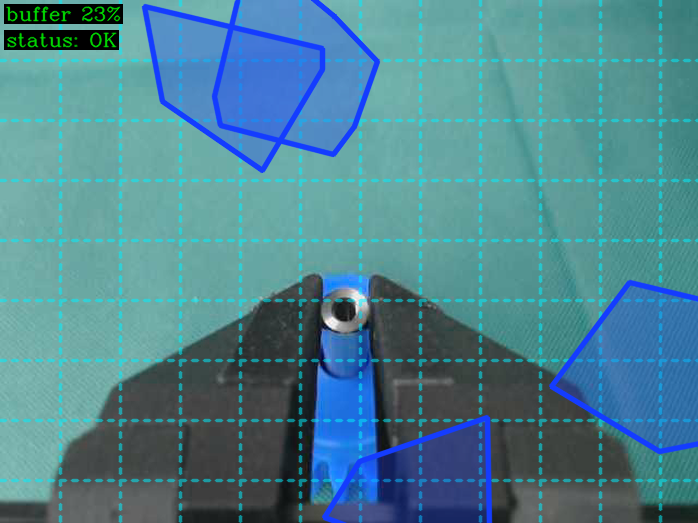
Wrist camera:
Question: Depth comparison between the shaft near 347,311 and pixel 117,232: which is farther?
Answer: pixel 117,232

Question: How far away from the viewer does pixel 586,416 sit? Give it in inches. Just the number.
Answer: 3.3

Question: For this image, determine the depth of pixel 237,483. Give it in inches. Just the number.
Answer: 3.1

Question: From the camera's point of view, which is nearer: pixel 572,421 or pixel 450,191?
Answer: pixel 572,421

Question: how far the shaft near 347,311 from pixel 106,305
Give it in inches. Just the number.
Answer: 5.0

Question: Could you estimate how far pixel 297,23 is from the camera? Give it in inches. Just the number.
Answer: 12.0

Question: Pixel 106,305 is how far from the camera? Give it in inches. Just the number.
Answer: 9.7

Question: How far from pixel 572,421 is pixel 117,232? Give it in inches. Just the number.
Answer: 8.2

